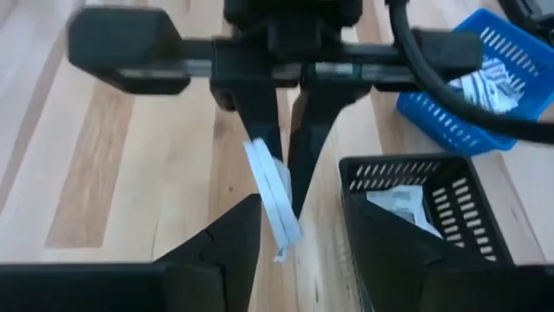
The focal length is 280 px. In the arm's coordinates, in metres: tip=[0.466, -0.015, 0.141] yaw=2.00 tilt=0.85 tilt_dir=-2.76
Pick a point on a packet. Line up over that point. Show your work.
Packet: pixel (273, 195)
Going straight down, the gripper lands at: (279, 259)
Offset right in the picture: about -0.012 m
Offset up in the picture: about 0.010 m
Picture right, in the arm's axes = (cos(yaw), sin(yaw)) = (cos(2.00), sin(2.00)) = (-0.416, 0.909)
Picture up, in the arm's axes = (-sin(yaw), cos(yaw)) = (-0.909, -0.416)
Move = offset right * picture right + offset up * picture up = -0.012 * (-0.416, 0.909) + 0.010 * (-0.909, -0.416) = (-0.004, -0.015) m
New position = tip + move = (0.466, -0.015) + (-0.004, -0.015) = (0.462, -0.030) m
Distance to move = sqrt((-0.004)^2 + (-0.015)^2) = 0.016 m
Lined up before moving (within 0.02 m)? 0.016 < 0.02, so yes
